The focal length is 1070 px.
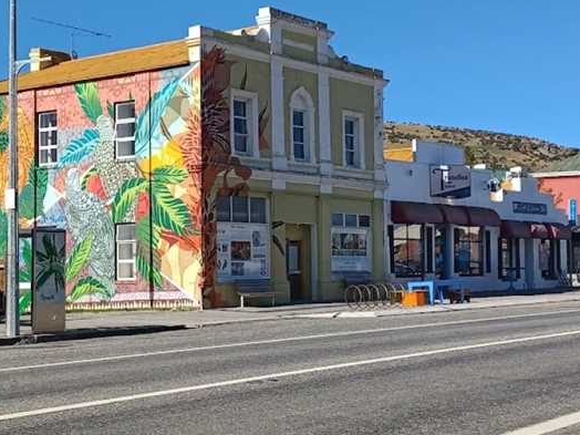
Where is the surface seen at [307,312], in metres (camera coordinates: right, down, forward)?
(0.48, 2.67, 30.24)

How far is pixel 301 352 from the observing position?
52.5 ft

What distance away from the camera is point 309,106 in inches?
1447

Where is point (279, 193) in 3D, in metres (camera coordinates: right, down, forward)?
(-0.34, -0.80, 35.12)

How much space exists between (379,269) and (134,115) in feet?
36.4

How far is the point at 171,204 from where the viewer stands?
109 ft

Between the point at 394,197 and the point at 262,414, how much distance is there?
104ft

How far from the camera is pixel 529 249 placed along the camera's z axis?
50040mm

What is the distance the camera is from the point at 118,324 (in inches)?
975

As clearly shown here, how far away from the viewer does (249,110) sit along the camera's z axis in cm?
3459

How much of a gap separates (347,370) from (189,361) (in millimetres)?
2888

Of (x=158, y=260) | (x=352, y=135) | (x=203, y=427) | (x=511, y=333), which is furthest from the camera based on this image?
(x=352, y=135)

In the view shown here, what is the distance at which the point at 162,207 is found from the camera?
109ft

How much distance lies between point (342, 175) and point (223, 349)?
69.4 feet

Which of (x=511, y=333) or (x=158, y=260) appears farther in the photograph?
(x=158, y=260)

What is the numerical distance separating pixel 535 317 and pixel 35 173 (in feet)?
62.3

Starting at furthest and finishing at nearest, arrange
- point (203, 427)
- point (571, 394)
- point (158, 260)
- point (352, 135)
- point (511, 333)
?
point (352, 135)
point (158, 260)
point (511, 333)
point (571, 394)
point (203, 427)

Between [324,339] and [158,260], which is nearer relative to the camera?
[324,339]

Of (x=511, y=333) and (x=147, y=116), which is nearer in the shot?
(x=511, y=333)

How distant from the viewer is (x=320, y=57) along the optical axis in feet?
122

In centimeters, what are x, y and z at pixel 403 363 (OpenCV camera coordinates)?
(145, 187, 1378)

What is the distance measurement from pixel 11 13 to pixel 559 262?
37007mm

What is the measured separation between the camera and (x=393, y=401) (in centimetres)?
1040
